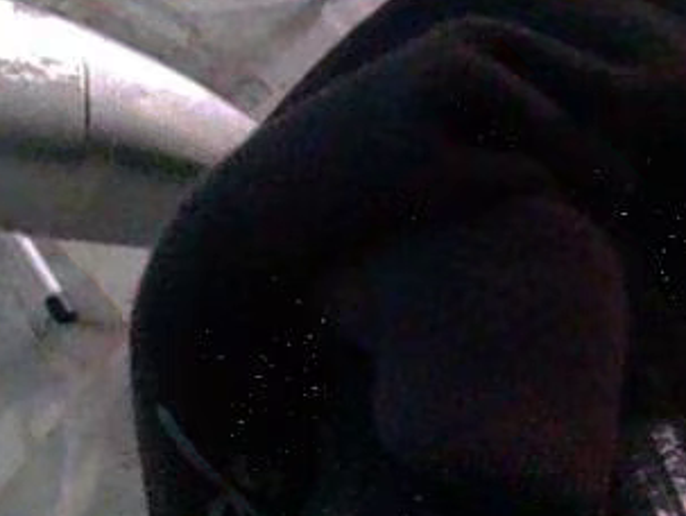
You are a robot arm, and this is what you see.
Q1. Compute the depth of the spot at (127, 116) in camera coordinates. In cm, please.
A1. 40.1 cm

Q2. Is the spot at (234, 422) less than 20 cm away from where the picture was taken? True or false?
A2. true

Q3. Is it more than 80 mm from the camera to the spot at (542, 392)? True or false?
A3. false

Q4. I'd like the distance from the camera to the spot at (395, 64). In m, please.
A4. 0.073 m

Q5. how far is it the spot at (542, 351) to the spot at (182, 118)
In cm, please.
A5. 37.7 cm

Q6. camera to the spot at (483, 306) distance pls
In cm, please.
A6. 6.3 cm

